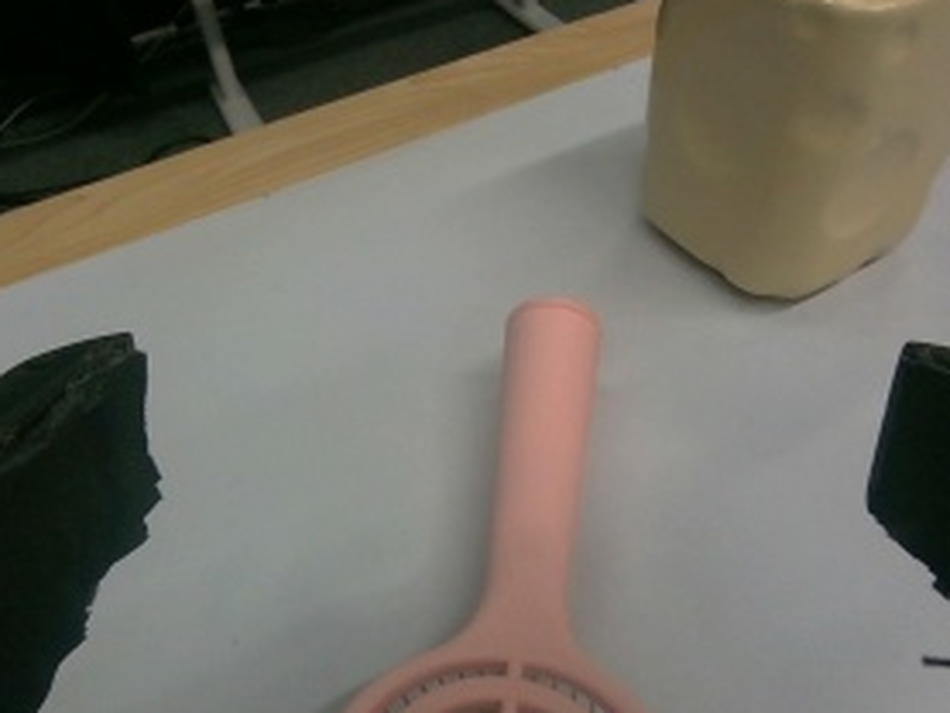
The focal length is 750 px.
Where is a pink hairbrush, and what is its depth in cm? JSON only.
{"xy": [502, 690], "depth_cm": 16.3}
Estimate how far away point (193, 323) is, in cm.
29.4
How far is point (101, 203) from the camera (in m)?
0.391
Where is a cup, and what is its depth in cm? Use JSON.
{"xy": [831, 25], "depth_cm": 19.6}
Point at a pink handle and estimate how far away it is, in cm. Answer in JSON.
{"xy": [553, 330], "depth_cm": 22.4}
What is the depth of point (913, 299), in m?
0.266
